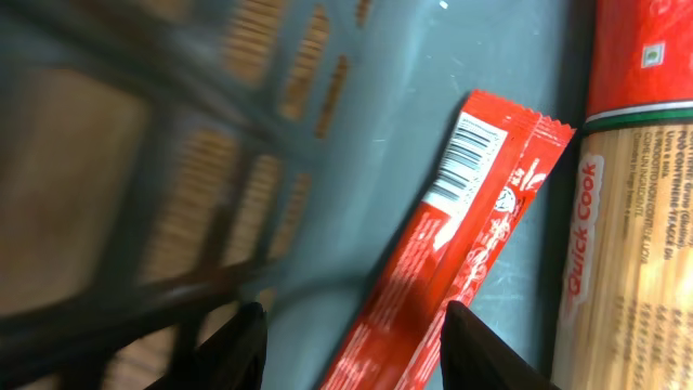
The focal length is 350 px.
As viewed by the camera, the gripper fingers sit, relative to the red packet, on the left.
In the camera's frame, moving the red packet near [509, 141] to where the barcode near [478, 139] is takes 9 mm left, 1 mm up and 2 mm forward.
